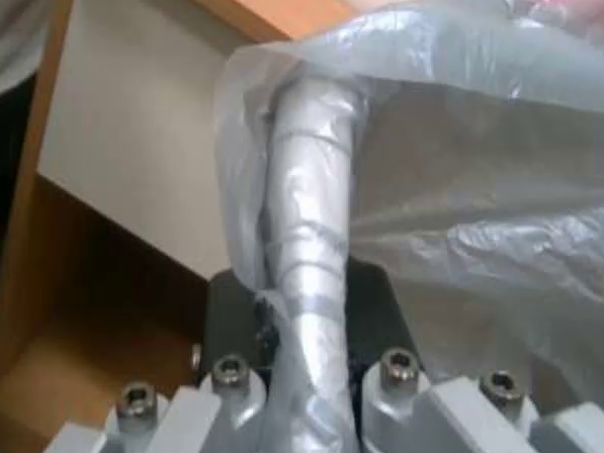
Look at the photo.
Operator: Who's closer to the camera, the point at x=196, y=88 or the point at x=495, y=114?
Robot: The point at x=495, y=114.
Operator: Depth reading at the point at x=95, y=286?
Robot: 64.4 cm.
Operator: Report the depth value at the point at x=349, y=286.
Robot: 12.9 cm.
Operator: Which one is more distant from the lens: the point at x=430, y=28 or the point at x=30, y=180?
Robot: The point at x=30, y=180.
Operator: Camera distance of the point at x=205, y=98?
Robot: 35.1 cm.
